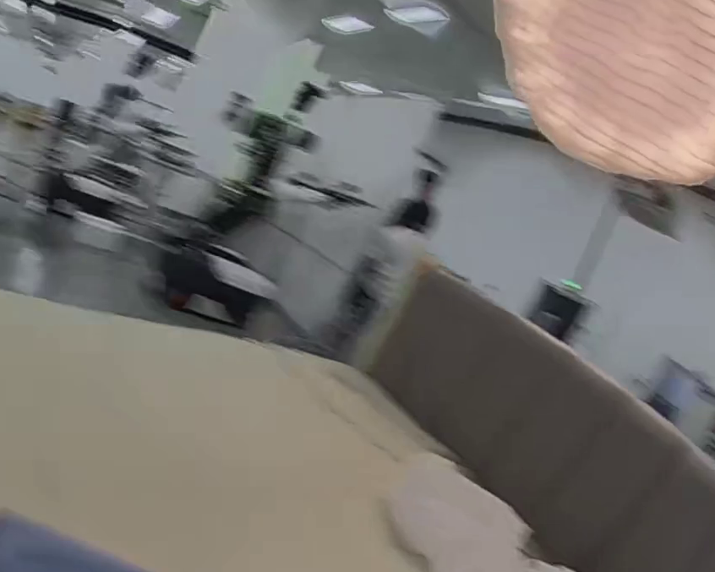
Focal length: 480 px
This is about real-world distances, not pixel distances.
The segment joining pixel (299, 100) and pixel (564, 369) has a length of 230.6 cm.
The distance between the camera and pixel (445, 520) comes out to 63.9 cm.
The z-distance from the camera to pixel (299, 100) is 275.6 cm.
